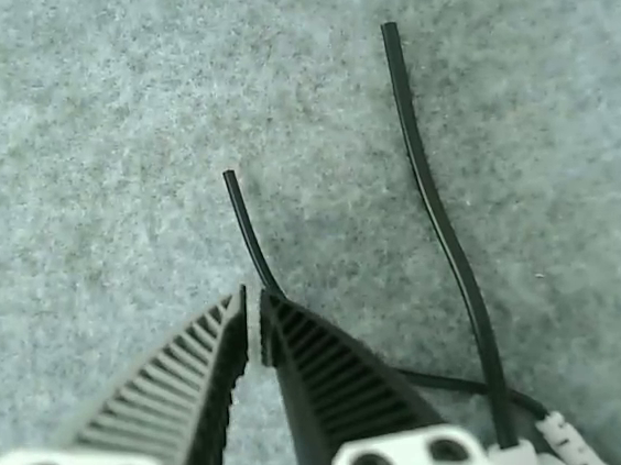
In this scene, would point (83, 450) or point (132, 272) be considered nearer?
point (83, 450)

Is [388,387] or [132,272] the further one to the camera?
[132,272]

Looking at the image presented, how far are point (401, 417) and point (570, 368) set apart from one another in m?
0.079

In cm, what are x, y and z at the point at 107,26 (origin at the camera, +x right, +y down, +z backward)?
(-6.5, -6.6, -15.8)

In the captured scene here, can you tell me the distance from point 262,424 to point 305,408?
0.199 feet

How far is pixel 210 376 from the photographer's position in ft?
0.302

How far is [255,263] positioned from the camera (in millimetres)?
146

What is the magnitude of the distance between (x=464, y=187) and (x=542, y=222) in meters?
0.023

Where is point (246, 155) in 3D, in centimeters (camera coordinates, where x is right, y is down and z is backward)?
(-2.0, -2.3, -15.1)

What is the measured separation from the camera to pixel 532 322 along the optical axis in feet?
0.463

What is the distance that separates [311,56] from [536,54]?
2.59 inches

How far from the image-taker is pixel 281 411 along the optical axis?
0.143m

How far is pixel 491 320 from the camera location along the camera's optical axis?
0.142 metres

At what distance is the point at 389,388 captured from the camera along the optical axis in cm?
9.0

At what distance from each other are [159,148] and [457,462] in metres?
0.120

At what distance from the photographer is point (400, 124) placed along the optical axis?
0.487 ft

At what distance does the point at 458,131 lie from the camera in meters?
0.147

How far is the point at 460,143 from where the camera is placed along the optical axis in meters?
0.147

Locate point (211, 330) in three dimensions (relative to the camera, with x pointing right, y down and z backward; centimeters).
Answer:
(-2.1, 2.1, -10.7)

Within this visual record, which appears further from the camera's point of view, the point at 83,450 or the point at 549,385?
the point at 549,385
